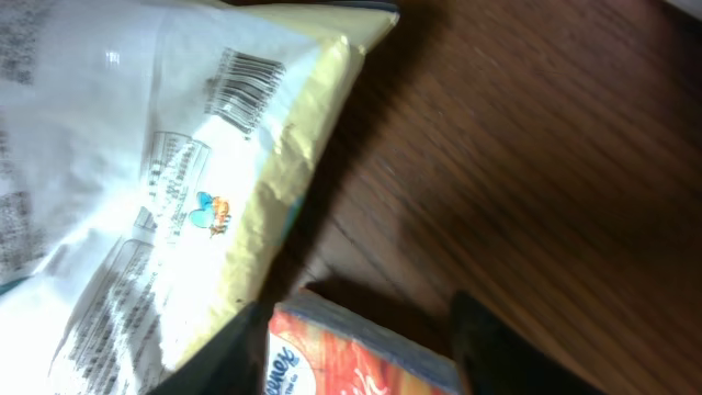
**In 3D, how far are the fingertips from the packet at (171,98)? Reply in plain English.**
Straight-line range from the fingertips to the packet at (171,98): 8.0 centimetres.

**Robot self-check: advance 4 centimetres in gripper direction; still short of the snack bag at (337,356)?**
no

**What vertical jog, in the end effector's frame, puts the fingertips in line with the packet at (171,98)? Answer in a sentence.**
In the end effector's frame, the vertical correction needed to align with the packet at (171,98) is 5.5 centimetres up.

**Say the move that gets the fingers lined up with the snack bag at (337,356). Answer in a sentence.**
Aligning the claw with the snack bag at (337,356) in the gripper's frame takes 0.4 centimetres to the left and 3.4 centimetres down.

